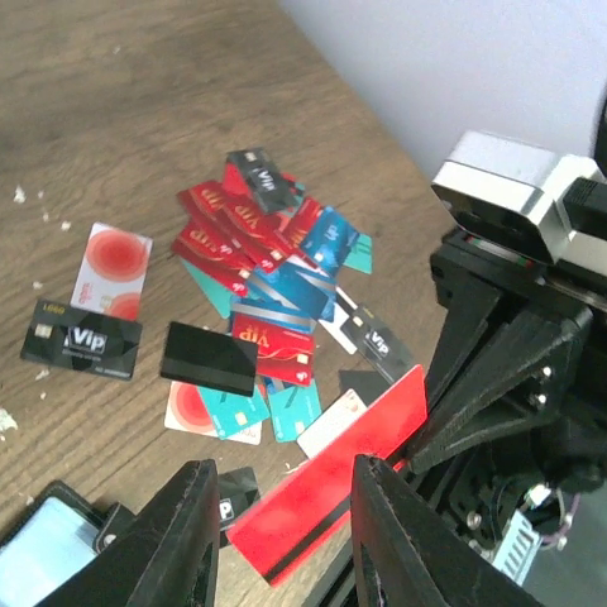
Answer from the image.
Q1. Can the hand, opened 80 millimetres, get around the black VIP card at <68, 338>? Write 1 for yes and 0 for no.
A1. 1

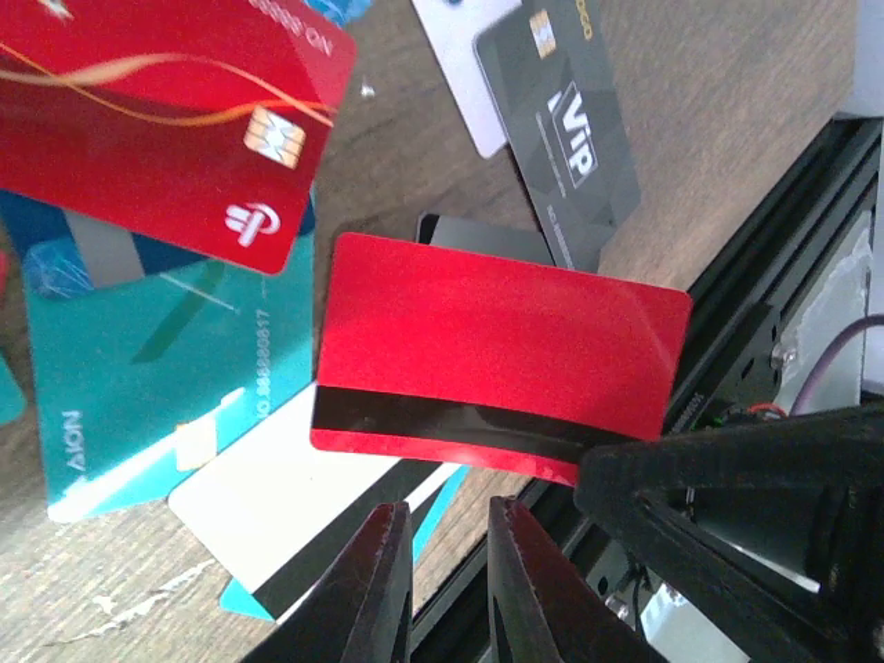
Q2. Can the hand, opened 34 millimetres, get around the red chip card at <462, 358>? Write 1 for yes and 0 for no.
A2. 0

